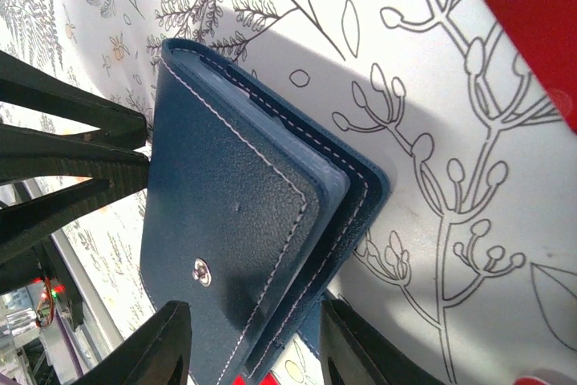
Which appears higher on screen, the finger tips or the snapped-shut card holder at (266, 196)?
In the photo, the snapped-shut card holder at (266, 196) appears higher than the finger tips.

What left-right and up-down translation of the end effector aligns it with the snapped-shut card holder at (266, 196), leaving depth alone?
0.001 m to the right and 0.039 m up in the gripper's own frame.

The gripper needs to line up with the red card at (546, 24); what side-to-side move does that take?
Roughly 0.042 m to the right.

